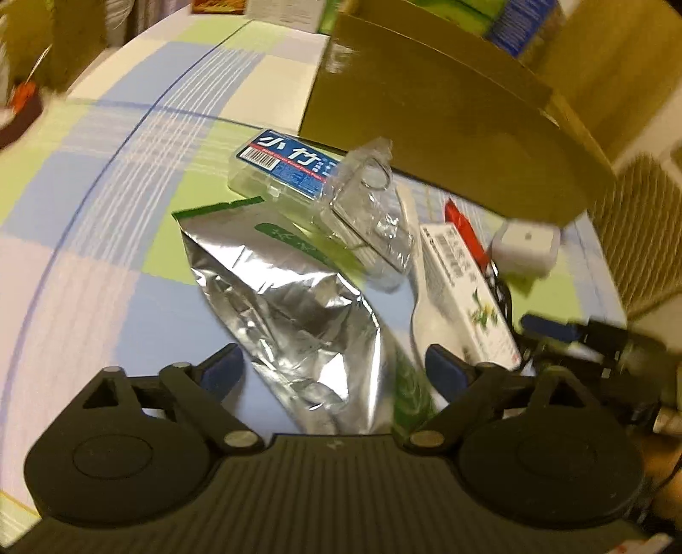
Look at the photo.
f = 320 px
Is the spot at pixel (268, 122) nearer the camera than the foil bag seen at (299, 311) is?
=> no
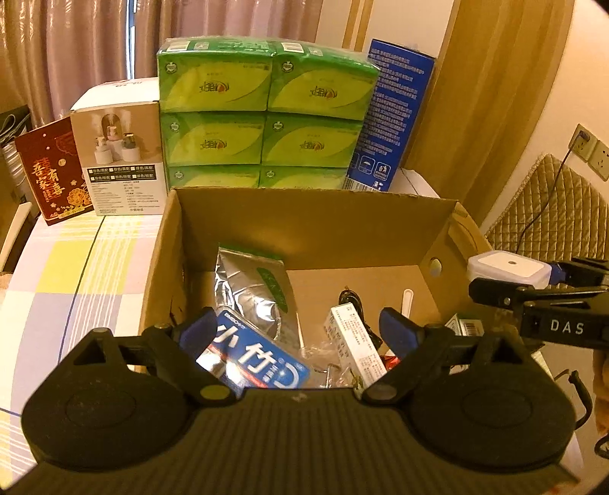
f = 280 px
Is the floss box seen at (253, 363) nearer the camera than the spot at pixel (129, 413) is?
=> no
